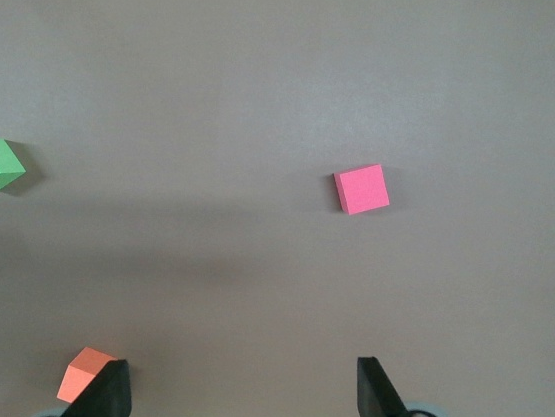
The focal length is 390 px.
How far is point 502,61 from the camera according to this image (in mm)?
575

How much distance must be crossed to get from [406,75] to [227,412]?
0.63 m

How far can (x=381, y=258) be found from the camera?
621mm

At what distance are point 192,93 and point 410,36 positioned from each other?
1.086 feet

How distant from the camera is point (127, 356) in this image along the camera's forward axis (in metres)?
0.65

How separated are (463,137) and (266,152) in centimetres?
30.0

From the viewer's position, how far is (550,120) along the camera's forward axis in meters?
0.59

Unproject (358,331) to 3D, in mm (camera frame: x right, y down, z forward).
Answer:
(135, 205, 639)

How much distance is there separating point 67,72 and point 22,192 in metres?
0.20

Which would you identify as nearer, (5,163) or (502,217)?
(5,163)

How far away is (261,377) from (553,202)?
1.798ft

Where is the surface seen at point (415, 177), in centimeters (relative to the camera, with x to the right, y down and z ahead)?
(21.3, -4.8, 60.3)

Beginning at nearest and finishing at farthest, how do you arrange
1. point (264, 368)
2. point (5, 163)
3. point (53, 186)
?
point (5, 163)
point (53, 186)
point (264, 368)

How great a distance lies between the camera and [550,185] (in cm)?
60.0

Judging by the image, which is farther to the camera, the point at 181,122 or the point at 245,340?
the point at 245,340

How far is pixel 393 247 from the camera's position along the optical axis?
619 millimetres

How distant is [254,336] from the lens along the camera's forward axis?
0.64 m

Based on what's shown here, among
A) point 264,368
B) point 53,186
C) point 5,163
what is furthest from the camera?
point 264,368

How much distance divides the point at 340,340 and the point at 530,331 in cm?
31.4

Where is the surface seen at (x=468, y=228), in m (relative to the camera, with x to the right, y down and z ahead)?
(0.301, 0.032, 0.613)

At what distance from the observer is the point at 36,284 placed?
63.3 cm

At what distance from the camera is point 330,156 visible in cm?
60.0

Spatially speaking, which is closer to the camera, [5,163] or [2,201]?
[5,163]
